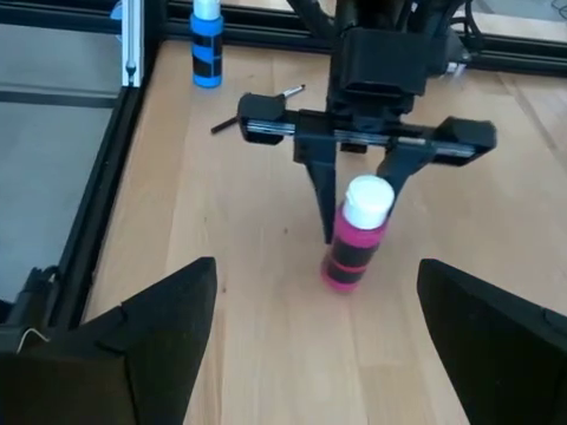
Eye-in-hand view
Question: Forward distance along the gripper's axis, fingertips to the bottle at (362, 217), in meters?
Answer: about 0.114 meters

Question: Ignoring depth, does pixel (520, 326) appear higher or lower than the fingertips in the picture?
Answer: lower

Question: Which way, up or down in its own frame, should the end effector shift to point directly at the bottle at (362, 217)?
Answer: down

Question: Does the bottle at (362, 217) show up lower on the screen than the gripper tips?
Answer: no

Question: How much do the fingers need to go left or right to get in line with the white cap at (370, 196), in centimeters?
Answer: right by 3.9 centimeters

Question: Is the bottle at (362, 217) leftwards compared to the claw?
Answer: no

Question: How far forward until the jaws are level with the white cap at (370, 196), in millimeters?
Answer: about 117 millimeters

